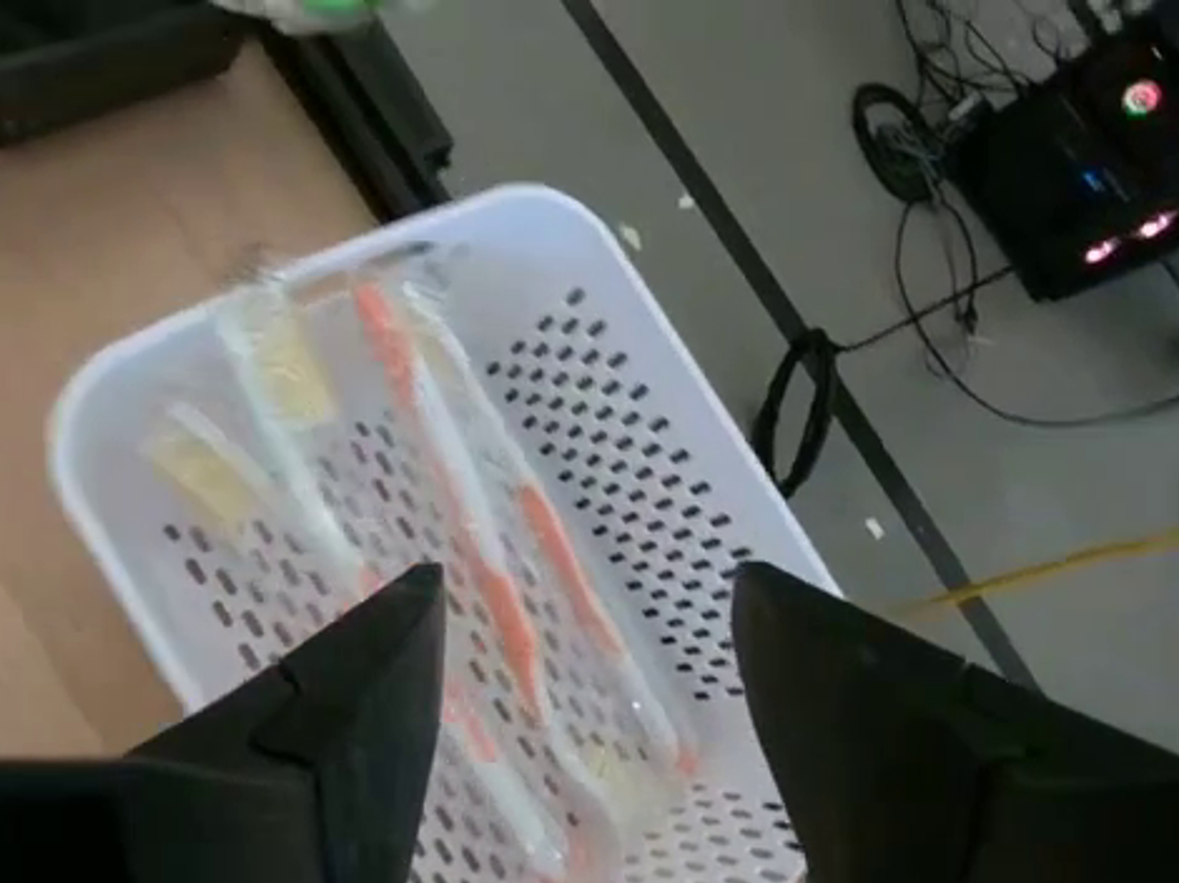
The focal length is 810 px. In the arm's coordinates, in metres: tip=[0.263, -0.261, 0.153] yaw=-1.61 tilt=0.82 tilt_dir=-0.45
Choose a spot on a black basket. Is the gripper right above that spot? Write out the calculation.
Black basket: at (33, 63)
Where the gripper would land: (345, 692)
Error right in the picture ≈ -0.104 m
Error up in the picture ≈ 0.143 m
Picture right, in the arm's axes = (cos(yaw), sin(yaw)) = (cos(-1.61), sin(-1.61)) = (-0.039, -0.999)
Picture up, in the arm's axes = (-sin(yaw), cos(yaw)) = (0.999, -0.039)
Move = error right × picture right + error up × picture up = -0.104 × (-0.039, -0.999) + 0.143 × (0.999, -0.039) = (0.147, 0.098) m
Goal = tip + move = (0.263, -0.261) + (0.147, 0.098) = (0.410, -0.163) m
Distance to move = √(0.147² + 0.098²) = 0.177 m
Lined up (within 0.02 m)? 0.177 ≥ 0.02, so no
